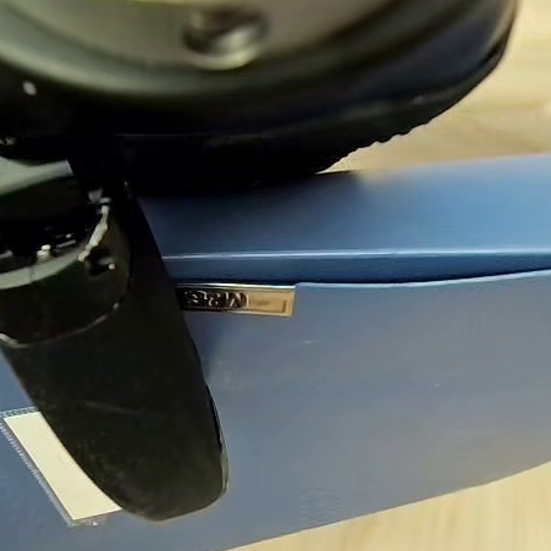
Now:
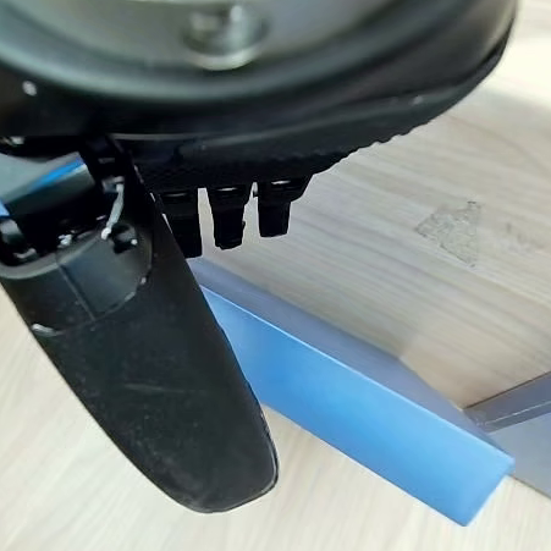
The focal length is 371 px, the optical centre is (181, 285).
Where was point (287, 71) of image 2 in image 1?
on the gripper
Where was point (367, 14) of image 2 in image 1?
on the gripper
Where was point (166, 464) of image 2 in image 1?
on the gripper
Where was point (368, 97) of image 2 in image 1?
on the gripper
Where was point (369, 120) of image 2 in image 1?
on the gripper
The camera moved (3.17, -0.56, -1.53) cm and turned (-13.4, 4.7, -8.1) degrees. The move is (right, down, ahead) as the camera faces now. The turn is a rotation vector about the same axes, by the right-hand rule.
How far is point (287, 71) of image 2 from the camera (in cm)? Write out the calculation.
In image 1: it moves with the camera, so can't triangulate
Depth by eye: about 4.7 cm
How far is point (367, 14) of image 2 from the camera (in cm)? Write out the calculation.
In image 1: it moves with the camera, so can't triangulate
Depth by eye: about 4.4 cm
